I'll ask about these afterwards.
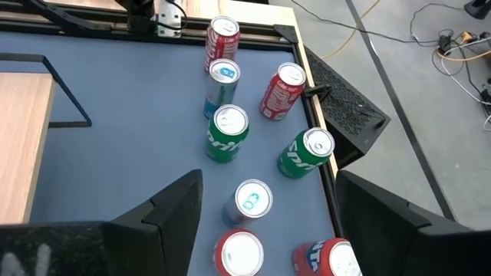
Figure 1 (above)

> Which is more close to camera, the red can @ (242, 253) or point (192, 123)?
The red can @ (242, 253) is in front.
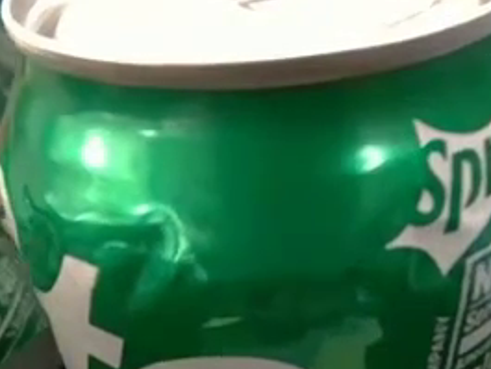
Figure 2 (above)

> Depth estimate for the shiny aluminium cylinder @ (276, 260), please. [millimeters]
The depth is 56 millimetres.
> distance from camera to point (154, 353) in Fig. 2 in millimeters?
I'd say 62 millimetres.
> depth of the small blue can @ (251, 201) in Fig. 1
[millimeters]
326 millimetres, roughly.
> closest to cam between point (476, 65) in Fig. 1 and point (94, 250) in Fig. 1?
Point (94, 250) in Fig. 1, by the look of it.
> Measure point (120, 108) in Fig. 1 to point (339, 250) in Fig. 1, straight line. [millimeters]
Around 453 millimetres, point to point.
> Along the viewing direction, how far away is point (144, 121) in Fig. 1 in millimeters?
I'd say 484 millimetres.
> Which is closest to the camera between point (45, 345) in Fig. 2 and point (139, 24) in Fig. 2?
Point (139, 24) in Fig. 2 is the nearer one.
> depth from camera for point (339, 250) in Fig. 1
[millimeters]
Around 331 millimetres.
